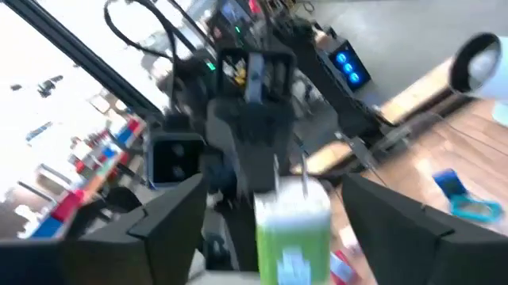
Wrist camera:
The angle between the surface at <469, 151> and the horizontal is 0°.
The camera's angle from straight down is 66°.
